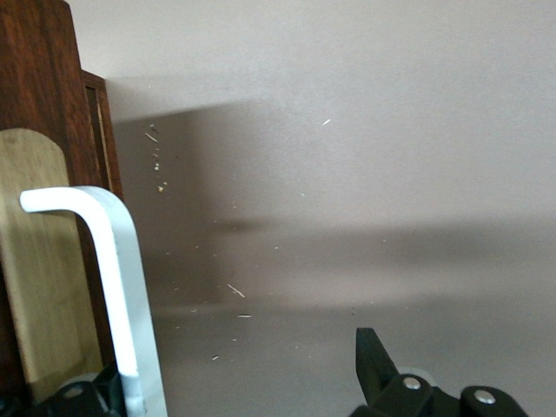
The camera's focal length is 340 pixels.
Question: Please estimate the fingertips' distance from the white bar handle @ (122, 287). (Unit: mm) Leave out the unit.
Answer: 78

